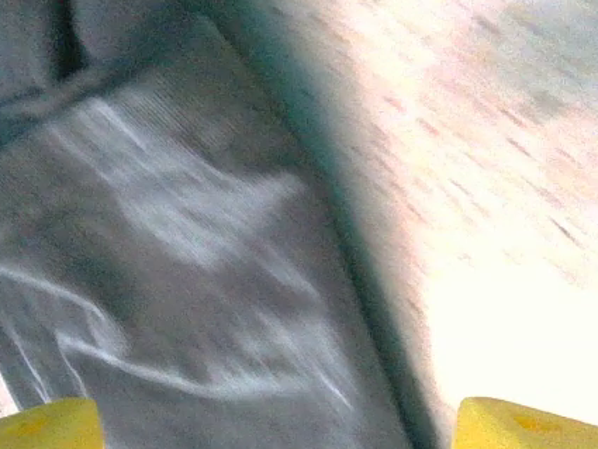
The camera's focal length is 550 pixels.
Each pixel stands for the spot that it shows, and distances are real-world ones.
- Euclidean distance point column 414, row 424 to point column 30, row 379: 18.5cm
- Euclidean distance point column 145, row 6 to point column 536, row 196: 10.9cm
- Euclidean distance point column 280, row 296 to point column 132, row 366: 7.3cm
- point column 536, row 196/point column 132, row 366 closer to camera: point column 536, row 196
